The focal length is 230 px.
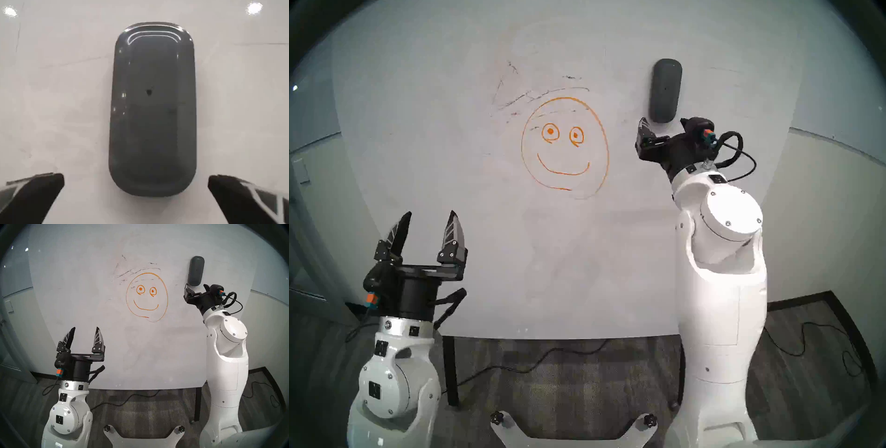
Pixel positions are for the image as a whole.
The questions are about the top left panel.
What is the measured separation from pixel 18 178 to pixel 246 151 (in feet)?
0.594

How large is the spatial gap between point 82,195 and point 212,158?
0.103 meters

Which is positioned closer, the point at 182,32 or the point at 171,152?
the point at 171,152

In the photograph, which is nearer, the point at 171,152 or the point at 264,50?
the point at 171,152

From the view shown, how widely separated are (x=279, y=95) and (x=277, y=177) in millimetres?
65

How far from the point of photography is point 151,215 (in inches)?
6.32

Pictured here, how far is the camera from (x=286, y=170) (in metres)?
0.163

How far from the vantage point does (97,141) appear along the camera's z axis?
0.174 m

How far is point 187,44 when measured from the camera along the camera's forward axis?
16.4 cm

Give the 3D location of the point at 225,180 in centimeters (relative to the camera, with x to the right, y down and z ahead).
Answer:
(3.6, 3.0, 9.7)

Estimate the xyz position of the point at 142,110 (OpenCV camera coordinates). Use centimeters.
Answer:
(-0.1, -0.2, 15.2)

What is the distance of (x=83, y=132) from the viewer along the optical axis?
17.6 centimetres

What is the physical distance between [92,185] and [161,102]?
0.083 m

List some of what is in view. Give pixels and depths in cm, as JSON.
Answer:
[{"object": "eraser", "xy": [152, 110], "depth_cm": 15.1}]

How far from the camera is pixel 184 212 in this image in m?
0.160

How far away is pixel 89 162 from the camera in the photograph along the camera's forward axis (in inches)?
6.72

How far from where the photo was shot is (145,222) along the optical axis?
0.160 m

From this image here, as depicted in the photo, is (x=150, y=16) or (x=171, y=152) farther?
(x=150, y=16)
